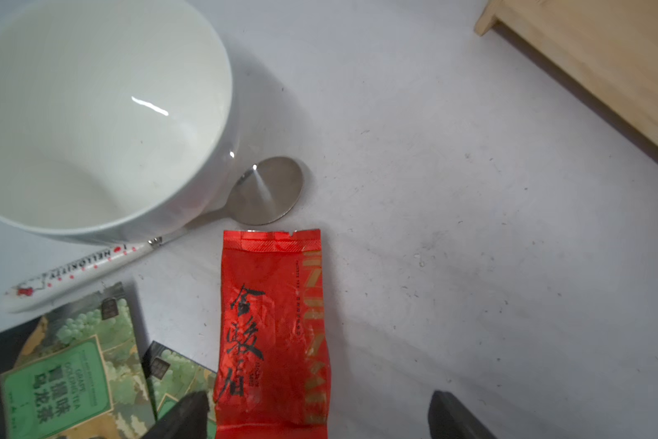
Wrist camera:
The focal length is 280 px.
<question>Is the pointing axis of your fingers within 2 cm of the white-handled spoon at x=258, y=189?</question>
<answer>No.</answer>
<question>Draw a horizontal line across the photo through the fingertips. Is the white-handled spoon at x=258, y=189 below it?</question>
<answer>No.</answer>
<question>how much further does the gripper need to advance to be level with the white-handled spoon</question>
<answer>Estimated 10.6 cm.</answer>
